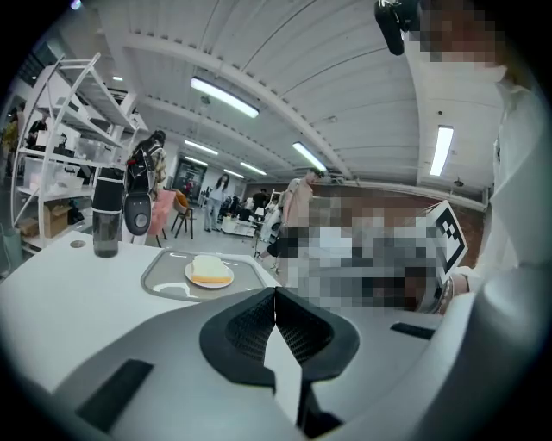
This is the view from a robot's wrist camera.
The 3D distance between pixel [227, 262] and pixel [227, 232] comes to 3.40 m.
Pixel [227, 262] appears at a camera distance of 0.51 m.
From the camera's viewpoint, the farther of pixel [259, 176] and pixel [227, 232] is pixel [259, 176].
The image puts pixel [232, 274] at a depth of 0.42 m.
Going straight from pixel [202, 220] to pixel [259, 176] covers 3.04 m.
The camera is separated from pixel [202, 220] by 4.09 m.
The camera sees pixel [186, 227] at a depth of 2.71 m.
The z-distance from the camera to pixel [229, 208] is 4.70 m.
